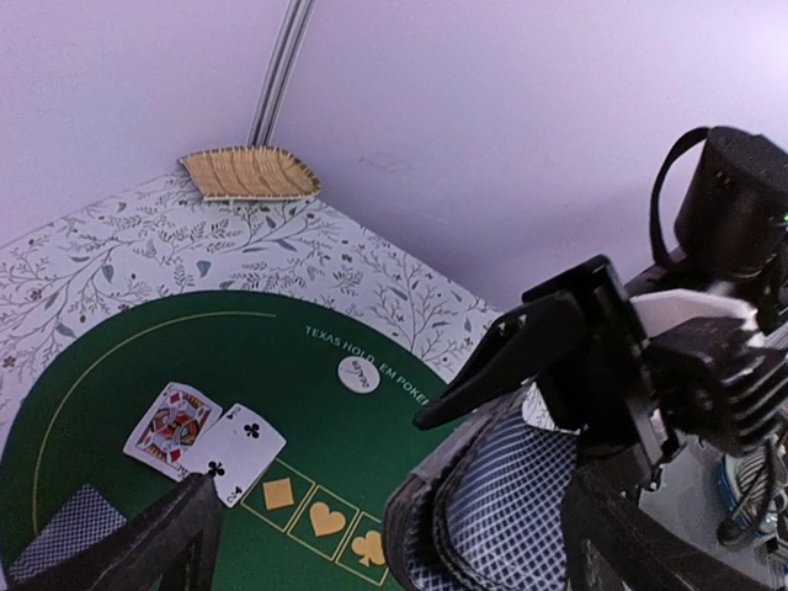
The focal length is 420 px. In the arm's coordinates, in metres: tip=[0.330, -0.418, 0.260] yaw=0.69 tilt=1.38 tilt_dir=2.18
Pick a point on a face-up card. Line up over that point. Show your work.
Face-up card: pixel (241, 443)
Where the gripper would land: (377, 515)
Offset right in the image ≈ -0.039 m
Offset up in the image ≈ 0.136 m
Image right, in the arm's axes = (cos(yaw), sin(yaw)) = (cos(0.69), sin(0.69)) = (0.771, 0.637)
Image up, in the arm's axes = (-sin(yaw), cos(yaw)) = (-0.637, 0.771)
Move = offset right × image right + offset up × image up = -0.039 × (0.771, 0.637) + 0.136 × (-0.637, 0.771) = (-0.117, 0.080) m
Target = tip + move = (0.330, -0.418) + (-0.117, 0.080) = (0.213, -0.338) m
Length of the move = √((-0.117)² + 0.080²) = 0.142 m
Lined up before the move (within 0.02 m)? 0.142 ≥ 0.02, so no
